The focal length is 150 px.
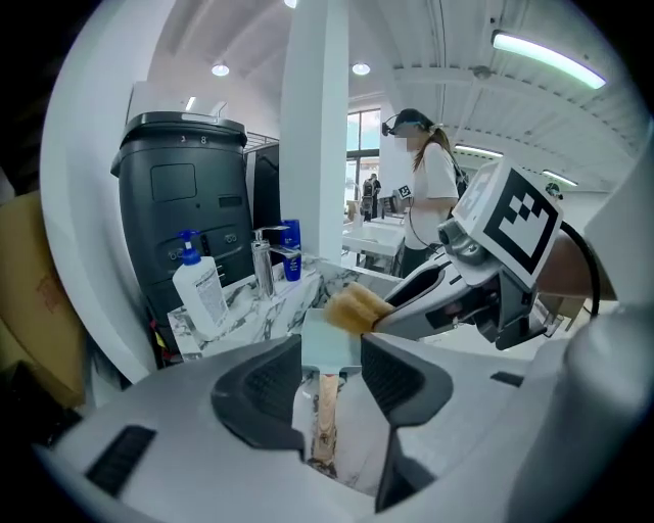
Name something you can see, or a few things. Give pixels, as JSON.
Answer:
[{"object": "wooden handle", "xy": [325, 414]}, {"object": "dark grey bin", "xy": [184, 203]}]

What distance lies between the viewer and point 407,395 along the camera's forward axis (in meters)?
0.061

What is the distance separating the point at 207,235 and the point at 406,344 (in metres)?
0.688

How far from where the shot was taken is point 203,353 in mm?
210

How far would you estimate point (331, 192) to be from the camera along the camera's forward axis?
62.1cm

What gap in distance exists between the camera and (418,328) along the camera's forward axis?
117 millimetres

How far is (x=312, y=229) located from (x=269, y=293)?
1.159 ft

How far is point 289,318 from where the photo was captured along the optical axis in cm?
41.1

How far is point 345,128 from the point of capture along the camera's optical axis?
0.586 m

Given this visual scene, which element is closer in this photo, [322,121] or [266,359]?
[266,359]

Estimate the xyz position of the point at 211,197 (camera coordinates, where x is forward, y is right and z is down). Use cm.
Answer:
(49.2, -45.1, -24.2)

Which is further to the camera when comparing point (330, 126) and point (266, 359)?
point (330, 126)

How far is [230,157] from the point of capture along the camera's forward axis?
0.518 m

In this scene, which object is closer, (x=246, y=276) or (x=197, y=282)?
(x=197, y=282)

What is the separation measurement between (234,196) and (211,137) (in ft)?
0.864

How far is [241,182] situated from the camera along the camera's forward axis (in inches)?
23.76

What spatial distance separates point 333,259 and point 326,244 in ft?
0.371

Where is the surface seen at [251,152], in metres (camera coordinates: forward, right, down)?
(0.825, -0.491, -0.696)
